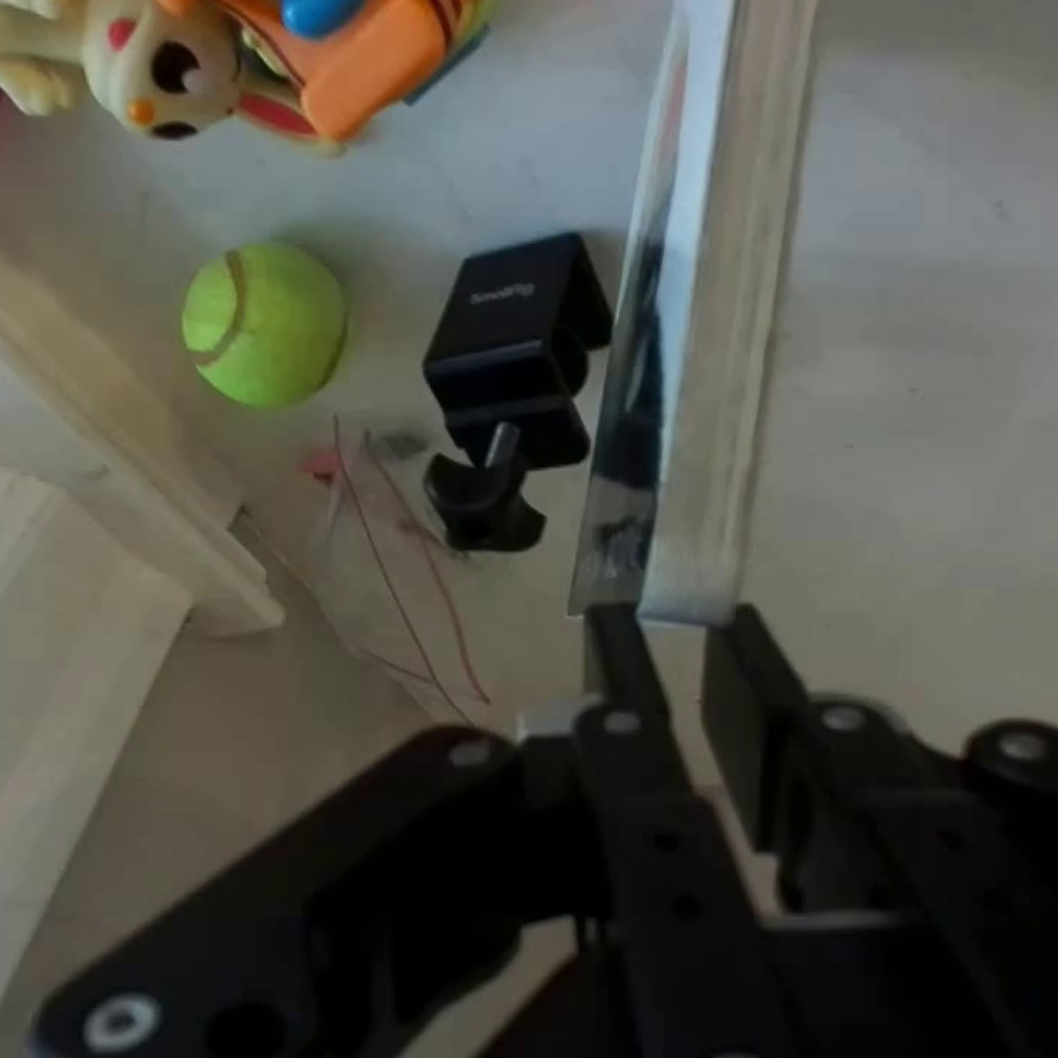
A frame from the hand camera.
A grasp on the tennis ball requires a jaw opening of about 2.5 in.
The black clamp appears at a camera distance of 14.4 in.
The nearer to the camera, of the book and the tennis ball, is the book.
